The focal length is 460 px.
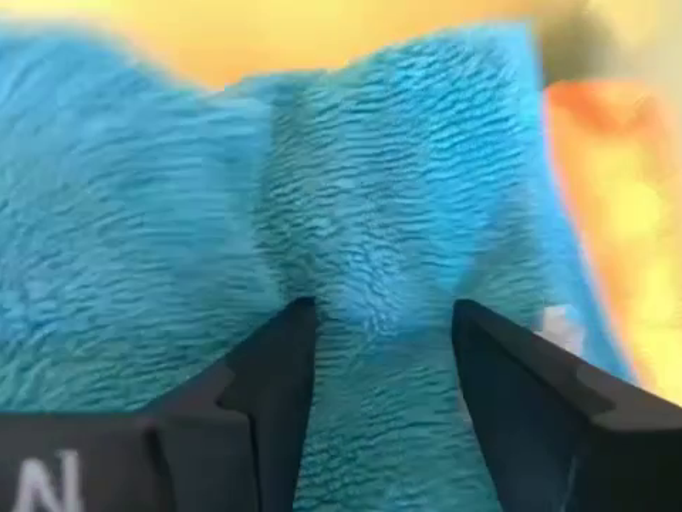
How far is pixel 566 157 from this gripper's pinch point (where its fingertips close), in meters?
0.062

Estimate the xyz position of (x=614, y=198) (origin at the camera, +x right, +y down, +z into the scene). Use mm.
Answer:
(66, -14, 111)

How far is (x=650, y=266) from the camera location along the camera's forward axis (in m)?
0.109

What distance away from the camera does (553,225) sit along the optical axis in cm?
10.0

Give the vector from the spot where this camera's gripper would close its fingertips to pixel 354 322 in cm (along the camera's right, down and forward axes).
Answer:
(-0.7, -0.5, -1.3)

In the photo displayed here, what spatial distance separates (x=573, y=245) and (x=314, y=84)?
0.066 meters

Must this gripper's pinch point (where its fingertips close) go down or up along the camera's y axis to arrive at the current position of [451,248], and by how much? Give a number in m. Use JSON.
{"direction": "up", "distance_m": 0.021}

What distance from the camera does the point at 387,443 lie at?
94 mm

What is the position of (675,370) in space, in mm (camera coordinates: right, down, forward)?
(77, 26, 106)

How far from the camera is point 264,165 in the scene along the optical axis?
0.100 metres

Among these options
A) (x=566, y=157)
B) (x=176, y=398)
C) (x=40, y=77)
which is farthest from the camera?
(x=566, y=157)

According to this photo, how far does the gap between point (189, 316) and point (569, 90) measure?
0.105 m

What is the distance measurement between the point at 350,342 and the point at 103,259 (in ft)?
0.174

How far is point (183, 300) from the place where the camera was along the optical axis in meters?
0.093

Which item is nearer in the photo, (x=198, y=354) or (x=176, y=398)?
(x=176, y=398)

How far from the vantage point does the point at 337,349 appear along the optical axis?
96 millimetres

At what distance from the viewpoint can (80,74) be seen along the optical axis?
9.2 cm

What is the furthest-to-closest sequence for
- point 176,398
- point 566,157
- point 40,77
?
1. point 566,157
2. point 40,77
3. point 176,398

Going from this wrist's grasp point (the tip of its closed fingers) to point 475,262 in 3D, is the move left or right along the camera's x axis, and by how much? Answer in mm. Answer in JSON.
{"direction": "right", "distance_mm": 20}

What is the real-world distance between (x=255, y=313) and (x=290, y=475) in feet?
0.104

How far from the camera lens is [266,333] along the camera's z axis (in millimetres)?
88

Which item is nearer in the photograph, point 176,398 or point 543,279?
point 176,398

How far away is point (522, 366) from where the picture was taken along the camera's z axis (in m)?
0.074

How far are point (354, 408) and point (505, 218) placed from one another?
0.171ft

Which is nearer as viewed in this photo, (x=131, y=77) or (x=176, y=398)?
(x=176, y=398)

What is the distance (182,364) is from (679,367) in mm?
111

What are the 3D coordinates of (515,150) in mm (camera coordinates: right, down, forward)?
(38, -23, 102)
